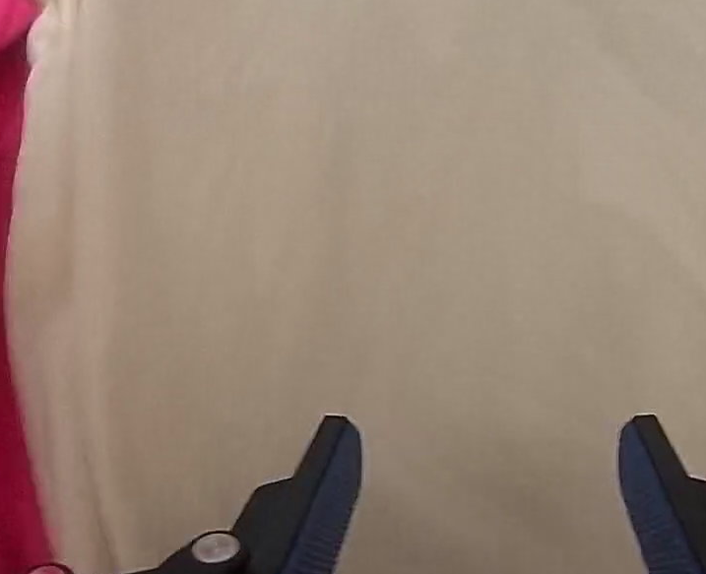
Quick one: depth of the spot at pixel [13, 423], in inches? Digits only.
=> 5.1
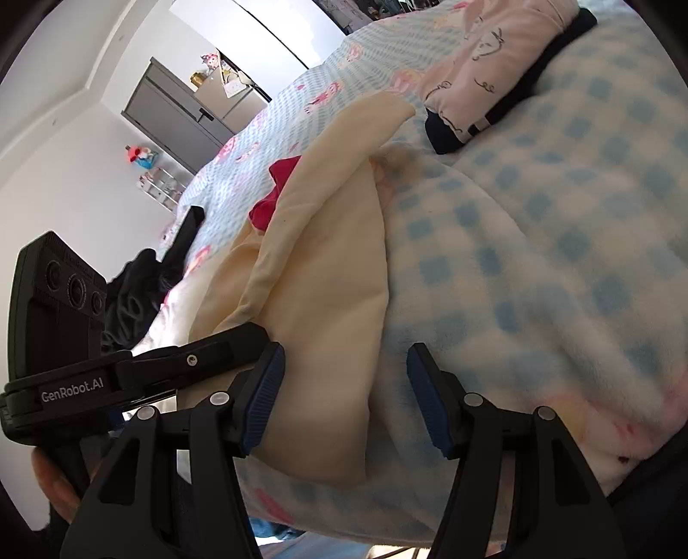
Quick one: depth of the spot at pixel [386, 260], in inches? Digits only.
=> 5.4
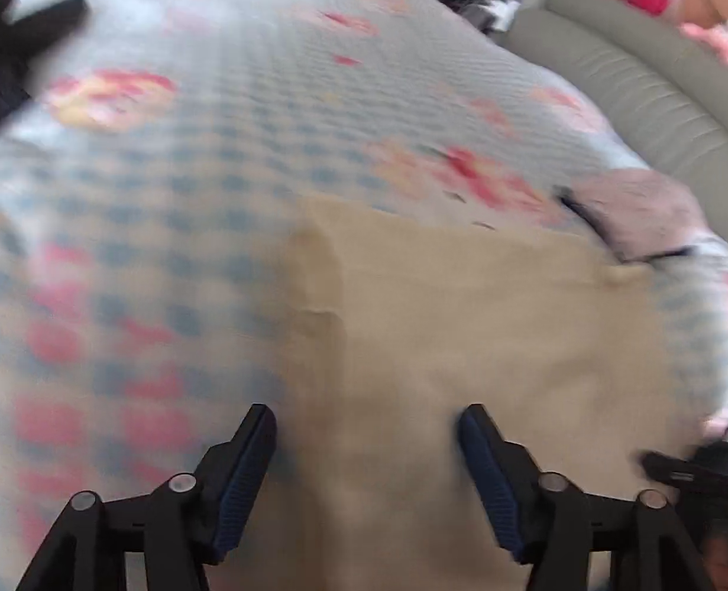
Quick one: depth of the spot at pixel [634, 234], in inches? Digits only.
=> 12.6
